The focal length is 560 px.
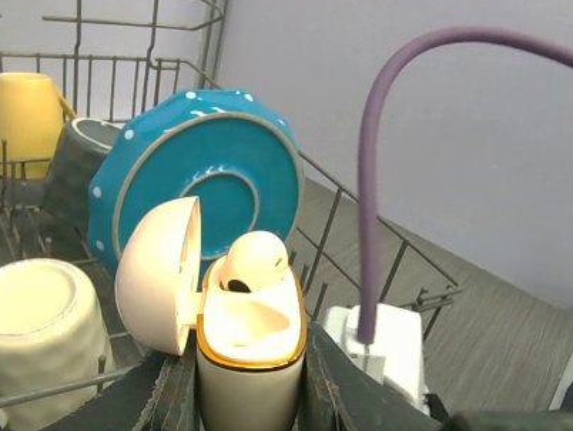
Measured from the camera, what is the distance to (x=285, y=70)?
0.948 m

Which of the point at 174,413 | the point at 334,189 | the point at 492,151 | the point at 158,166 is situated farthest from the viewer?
the point at 334,189

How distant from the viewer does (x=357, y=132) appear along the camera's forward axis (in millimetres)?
900

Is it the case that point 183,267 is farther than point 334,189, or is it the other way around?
point 334,189

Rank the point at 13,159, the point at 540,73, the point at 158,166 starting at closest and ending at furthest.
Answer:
the point at 158,166 < the point at 13,159 < the point at 540,73

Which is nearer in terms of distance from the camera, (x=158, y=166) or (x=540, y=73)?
(x=158, y=166)

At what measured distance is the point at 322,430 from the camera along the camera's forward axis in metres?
0.080

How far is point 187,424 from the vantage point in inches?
3.87

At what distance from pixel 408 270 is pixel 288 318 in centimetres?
64.5

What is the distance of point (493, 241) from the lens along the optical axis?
2.691 feet

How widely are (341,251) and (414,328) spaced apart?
0.487m

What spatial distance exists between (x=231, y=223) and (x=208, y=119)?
0.309ft

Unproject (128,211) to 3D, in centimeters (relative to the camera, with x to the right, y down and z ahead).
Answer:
(-11.6, -0.2, 41.0)

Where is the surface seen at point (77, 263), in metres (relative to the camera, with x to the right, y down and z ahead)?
(-0.205, 0.047, 0.539)

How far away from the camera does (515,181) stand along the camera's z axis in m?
0.785

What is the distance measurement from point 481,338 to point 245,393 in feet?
1.936

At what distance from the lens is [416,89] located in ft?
2.733

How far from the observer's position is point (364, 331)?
8.27 inches

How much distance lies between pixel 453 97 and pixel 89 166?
0.519m

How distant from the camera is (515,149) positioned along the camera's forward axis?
30.50 inches

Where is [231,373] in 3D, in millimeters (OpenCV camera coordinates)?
(-10, 30, 103)

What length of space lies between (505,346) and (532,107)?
318 mm

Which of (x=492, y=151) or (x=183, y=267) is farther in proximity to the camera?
(x=492, y=151)
